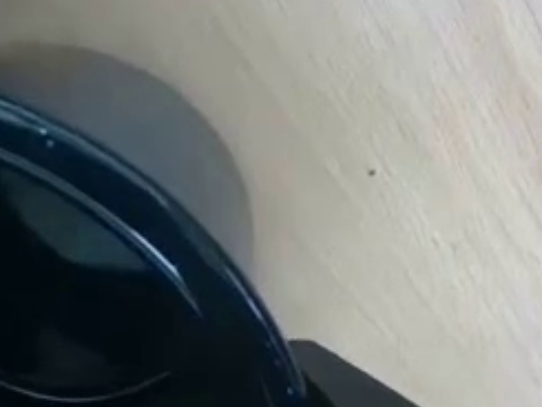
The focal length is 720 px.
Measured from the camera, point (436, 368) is 18 cm away.
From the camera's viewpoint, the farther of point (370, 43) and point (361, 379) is point (370, 43).
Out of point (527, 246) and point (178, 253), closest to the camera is point (178, 253).
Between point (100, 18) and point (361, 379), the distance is 10 cm.
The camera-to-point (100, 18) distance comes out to 15 cm.
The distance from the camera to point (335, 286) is 17 cm.
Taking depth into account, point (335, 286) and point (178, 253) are 9 cm apart.
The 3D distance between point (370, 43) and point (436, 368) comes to 8 cm.
